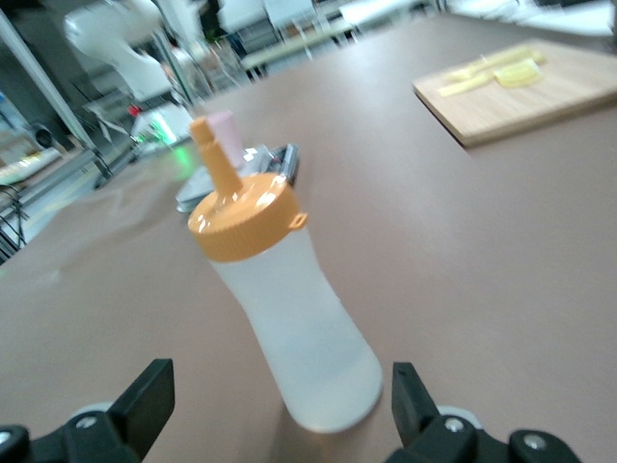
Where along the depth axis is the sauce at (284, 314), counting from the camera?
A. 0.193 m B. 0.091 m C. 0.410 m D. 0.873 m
A

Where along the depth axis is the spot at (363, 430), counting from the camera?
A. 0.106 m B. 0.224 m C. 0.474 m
B

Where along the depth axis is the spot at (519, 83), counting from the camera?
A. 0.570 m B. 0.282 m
A

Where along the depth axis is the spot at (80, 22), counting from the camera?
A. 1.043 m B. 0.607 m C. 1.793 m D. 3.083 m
A

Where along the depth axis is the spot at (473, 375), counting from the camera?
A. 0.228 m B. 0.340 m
A

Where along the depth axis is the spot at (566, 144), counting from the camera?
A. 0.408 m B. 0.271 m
A

